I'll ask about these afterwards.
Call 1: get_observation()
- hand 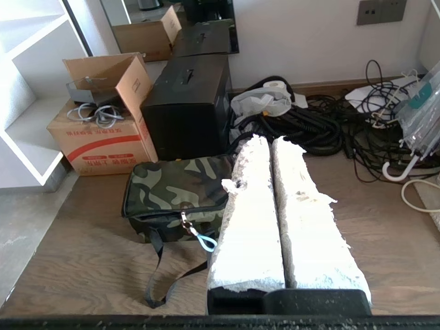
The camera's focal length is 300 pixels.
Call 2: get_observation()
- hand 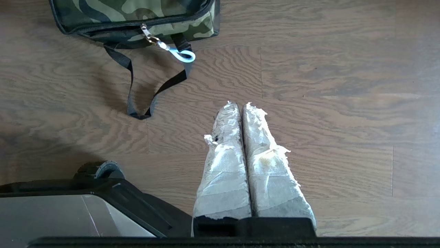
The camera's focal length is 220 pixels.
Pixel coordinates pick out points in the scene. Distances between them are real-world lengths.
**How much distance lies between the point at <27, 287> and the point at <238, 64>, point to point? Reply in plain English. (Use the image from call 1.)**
Straight-line distance, the point at <27, 287> to the point at <238, 64>: 1087 millimeters.

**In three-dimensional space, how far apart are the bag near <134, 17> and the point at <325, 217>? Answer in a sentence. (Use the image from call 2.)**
Going straight from the bag near <134, 17> to the point at <325, 217> covers 632 millimeters.

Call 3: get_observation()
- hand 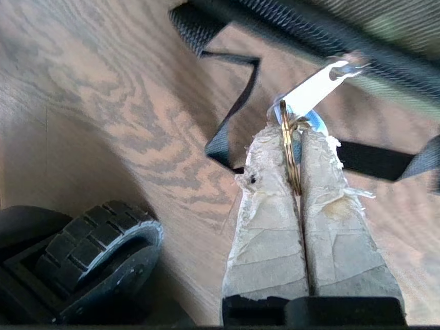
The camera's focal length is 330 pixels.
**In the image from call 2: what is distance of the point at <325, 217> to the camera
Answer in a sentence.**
Looking through the camera, the point at <325, 217> is about 571 millimeters away.

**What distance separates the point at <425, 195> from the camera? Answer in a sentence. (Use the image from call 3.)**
Judging by eye, the point at <425, 195> is 247 millimeters from the camera.

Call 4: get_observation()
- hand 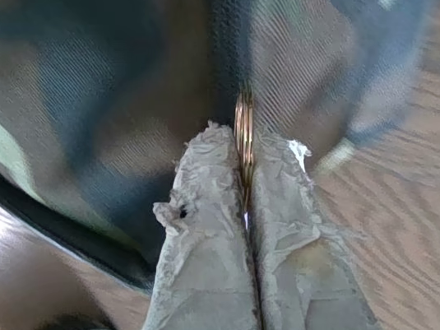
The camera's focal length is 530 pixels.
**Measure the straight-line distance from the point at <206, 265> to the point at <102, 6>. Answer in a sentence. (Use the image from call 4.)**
The real-world distance between the point at <206, 265> and the point at <102, 6> is approximately 111 millimeters.

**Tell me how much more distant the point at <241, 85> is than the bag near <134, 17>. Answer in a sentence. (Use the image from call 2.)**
The additional distance from the camera to the point at <241, 85>, beyond the bag near <134, 17>, is 156 millimeters.

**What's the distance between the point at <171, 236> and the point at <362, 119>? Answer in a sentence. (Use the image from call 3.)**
From the point at <171, 236> to the point at <362, 119> it is 294 millimeters.

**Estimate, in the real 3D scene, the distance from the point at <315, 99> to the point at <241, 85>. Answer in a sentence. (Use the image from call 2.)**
The distance of the point at <315, 99> from the point at <241, 85> is about 186 millimeters.

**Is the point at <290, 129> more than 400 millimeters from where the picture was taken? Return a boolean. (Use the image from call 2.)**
true

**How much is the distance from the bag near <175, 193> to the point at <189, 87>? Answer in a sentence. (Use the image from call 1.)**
As the crow flies, the bag near <175, 193> to the point at <189, 87> is 425 millimeters.

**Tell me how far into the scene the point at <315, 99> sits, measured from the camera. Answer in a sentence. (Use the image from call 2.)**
Along the camera's viewing axis, the point at <315, 99> is 548 millimeters out.

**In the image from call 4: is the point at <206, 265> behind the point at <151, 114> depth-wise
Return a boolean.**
false

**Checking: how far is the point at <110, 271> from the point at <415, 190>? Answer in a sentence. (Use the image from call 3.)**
The 3D distance between the point at <110, 271> and the point at <415, 190> comes to 307 millimeters.

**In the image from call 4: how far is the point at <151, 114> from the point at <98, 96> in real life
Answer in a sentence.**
The point at <98, 96> and the point at <151, 114> sit about 25 millimeters from each other.

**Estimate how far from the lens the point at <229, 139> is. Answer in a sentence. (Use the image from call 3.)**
The estimated depth of the point at <229, 139> from the camera is 339 millimeters.

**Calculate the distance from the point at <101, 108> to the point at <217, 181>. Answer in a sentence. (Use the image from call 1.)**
Between the point at <101, 108> and the point at <217, 181>, the distance is 477 millimeters.

